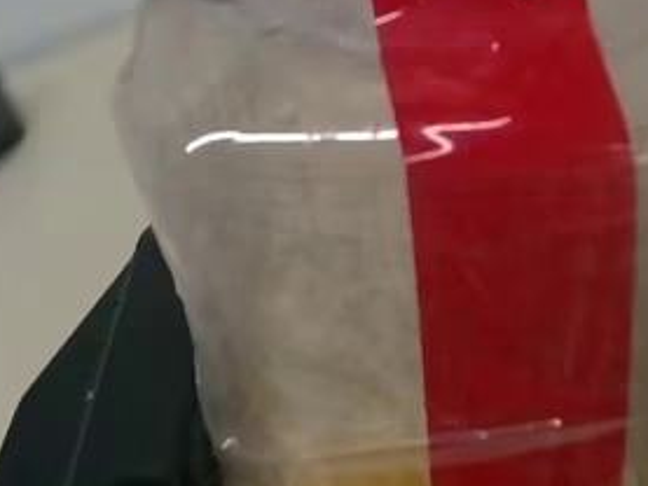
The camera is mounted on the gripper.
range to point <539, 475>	2.5 inches.
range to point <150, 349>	2.7 inches.
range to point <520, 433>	2.5 inches.
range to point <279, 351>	2.5 inches.
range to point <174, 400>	2.6 inches.
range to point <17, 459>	2.5 inches.
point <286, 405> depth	2.5 inches.
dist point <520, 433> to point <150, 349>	1.1 inches.
